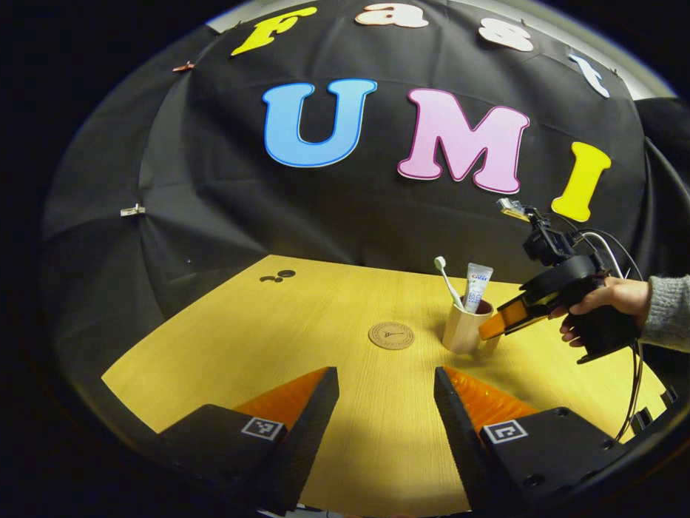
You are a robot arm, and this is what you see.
### I need the actual distance from the point at <342, 236> to the desktop at <376, 437>, not the on-screen one. Measure in mm. Digits only.
618

### Compute the depth of the desktop at <376, 437> in camera coordinates. Measure in mm. Digits only.
208

### Which of these two is further from the camera: the point at <389, 246>, the point at <529, 311>?
point at <389, 246>

### What's the straight distance from the point at <483, 321> over to the point at <389, 246>? Measure in mm. Digits only.
428

### Could you work out the distance between the point at <366, 277> and the point at <357, 125>? Measure in mm. Digits only.
501

### Find the depth of the point at <366, 277>. Measure in mm. Digits only.
705

### Judge whether the point at <515, 260> lies more than 300mm away from the camera. True or false?
true

### Check whether the point at <483, 321> lies at a greater depth than the point at <357, 125>. True or false?
false

